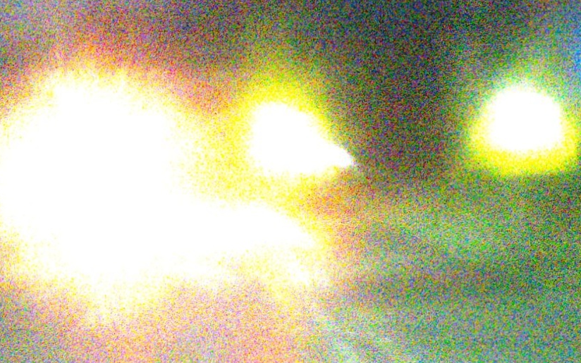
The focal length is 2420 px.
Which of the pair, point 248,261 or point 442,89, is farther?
point 442,89

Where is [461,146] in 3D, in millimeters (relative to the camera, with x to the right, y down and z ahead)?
(2559, -521, 36279)

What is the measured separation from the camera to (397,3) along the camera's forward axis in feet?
119

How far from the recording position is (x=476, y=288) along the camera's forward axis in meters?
36.2

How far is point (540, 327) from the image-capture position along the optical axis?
119 ft

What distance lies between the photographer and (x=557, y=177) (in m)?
36.3

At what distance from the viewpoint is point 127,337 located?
26.1 meters

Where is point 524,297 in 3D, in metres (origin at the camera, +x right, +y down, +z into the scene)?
(3.49, 1.71, 36.23)

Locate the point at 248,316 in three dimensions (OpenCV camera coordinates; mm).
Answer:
(-451, 1451, 26020)

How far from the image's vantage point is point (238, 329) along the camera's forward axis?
26.1 metres

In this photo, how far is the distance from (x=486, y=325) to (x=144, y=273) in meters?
11.3

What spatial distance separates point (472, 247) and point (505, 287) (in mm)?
761

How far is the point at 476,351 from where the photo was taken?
36217 millimetres

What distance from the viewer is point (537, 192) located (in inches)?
1427

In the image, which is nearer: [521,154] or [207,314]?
[207,314]

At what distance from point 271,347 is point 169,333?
1.11 m

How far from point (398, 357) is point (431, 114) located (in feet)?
12.0

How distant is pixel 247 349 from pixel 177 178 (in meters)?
2.00

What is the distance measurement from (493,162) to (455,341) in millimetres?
2727

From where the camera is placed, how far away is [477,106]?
36.3 m

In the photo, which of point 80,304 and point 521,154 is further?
point 521,154
